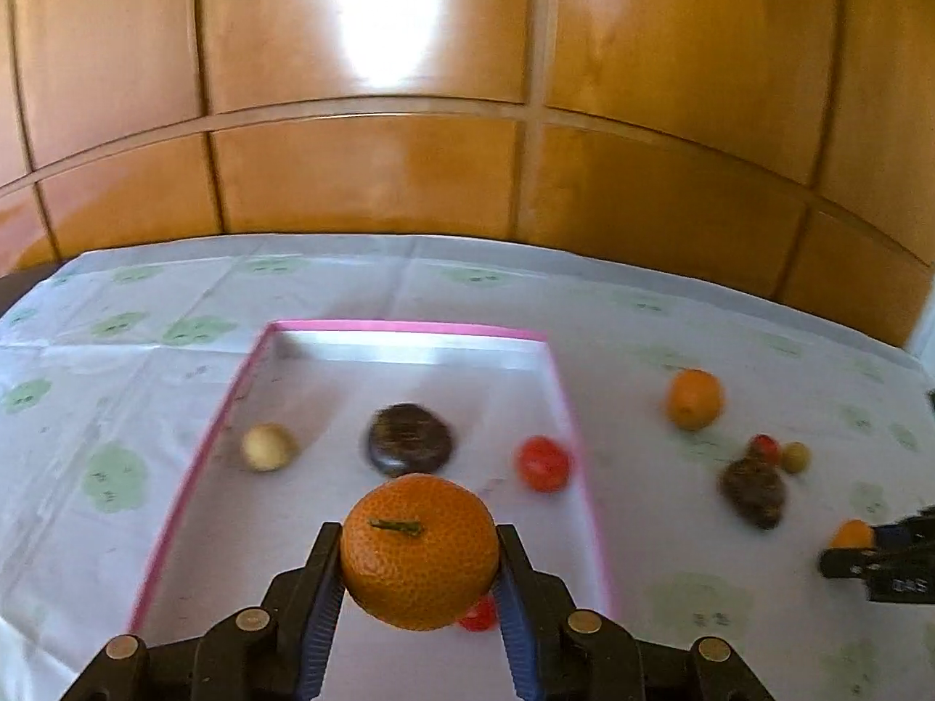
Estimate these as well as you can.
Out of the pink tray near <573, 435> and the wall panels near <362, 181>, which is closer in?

Pretty sure it's the pink tray.

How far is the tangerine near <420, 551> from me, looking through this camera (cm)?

9.4 cm, roughly.

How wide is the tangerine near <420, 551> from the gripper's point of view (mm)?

roughly 37 mm

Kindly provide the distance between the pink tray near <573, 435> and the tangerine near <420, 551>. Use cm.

Roughly 15.3 cm in a straight line.

